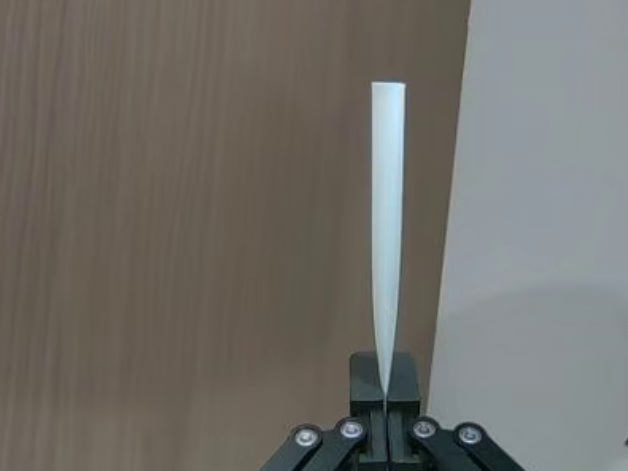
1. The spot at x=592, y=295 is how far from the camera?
26.6 inches
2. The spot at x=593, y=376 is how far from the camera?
26.9 inches
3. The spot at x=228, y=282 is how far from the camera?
16.7 inches
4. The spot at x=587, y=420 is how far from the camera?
27.2 inches
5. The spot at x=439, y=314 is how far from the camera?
30.2 inches
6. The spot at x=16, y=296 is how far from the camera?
11.8 inches
